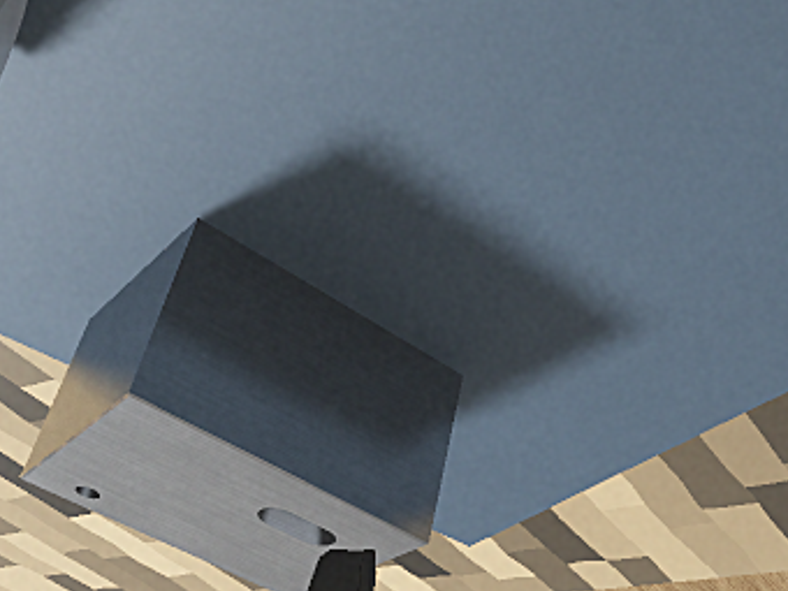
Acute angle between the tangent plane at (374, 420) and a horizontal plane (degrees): 90°
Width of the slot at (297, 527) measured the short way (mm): 10 mm
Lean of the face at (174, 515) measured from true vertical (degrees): 90°
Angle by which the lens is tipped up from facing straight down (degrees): 54°
